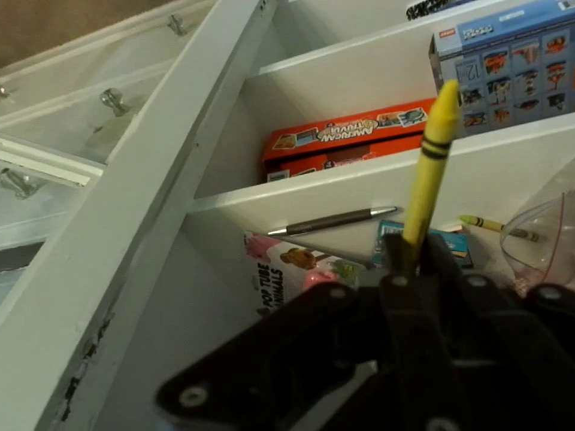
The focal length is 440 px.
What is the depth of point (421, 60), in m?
0.61
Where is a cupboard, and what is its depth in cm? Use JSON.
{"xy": [124, 210], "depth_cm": 36.7}
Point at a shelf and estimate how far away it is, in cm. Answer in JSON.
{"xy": [255, 215], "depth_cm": 44.9}
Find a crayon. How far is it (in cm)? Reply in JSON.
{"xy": [428, 170], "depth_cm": 13.9}
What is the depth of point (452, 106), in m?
0.13
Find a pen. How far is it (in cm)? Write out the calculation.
Pixel: (334, 222)
Endpoints: (268, 235), (398, 207)
Span in pixels = sqrt((398 - 268)**2 + (235 - 207)**2) = 133 px
Real span ~ 13.9 cm
Depth = focal length * real span / span in pixels = 440 * 13.9 / 133 = 46.0 cm
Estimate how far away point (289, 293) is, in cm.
52.0
